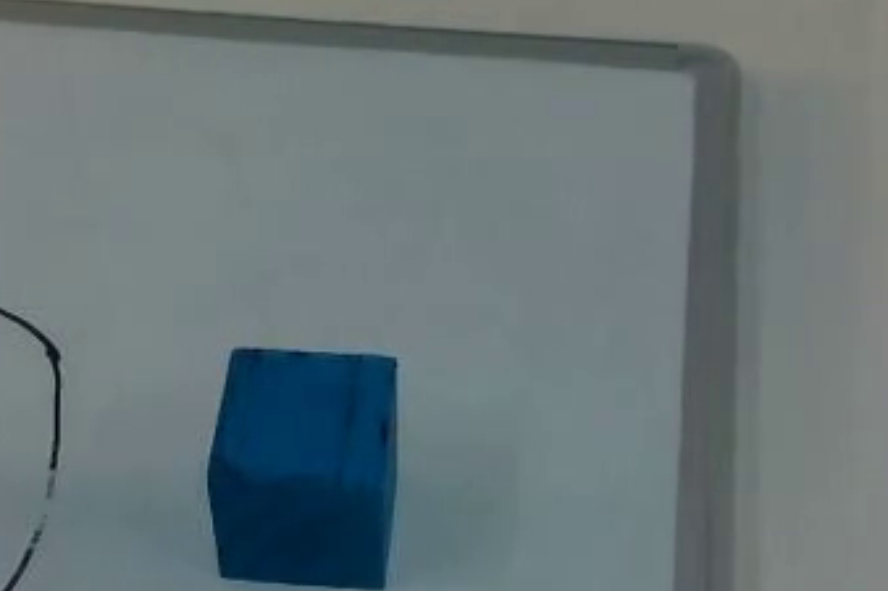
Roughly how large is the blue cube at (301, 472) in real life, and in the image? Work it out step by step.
Real size ~ 6.7 cm
Endpoints: (296, 585), (308, 354)
Size in pixels = sqrt((308 - 296)**2 + (585 - 354)**2) = 231 px
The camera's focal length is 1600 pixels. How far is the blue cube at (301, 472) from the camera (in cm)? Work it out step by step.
Distance = focal length * real size / size in pixels = 1600 * 6.7 / 231 = 46.4 cm
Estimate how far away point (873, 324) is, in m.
0.54
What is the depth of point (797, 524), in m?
0.48
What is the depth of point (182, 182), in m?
0.59
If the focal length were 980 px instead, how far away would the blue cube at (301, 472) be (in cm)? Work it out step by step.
Distance = focal length * real size / size in pixels = 980 * 6.7 / 231 = 28.4 cm
